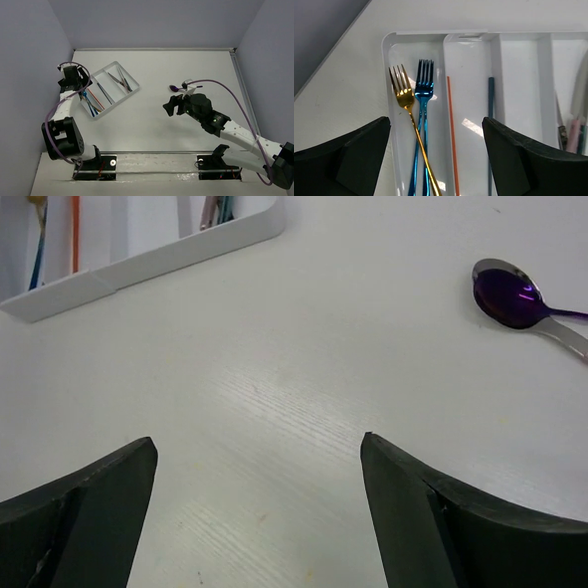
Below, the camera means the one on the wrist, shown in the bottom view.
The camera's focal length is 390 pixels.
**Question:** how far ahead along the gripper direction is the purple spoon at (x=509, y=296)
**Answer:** 150 millimeters.

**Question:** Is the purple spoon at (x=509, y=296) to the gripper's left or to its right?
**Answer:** Right.

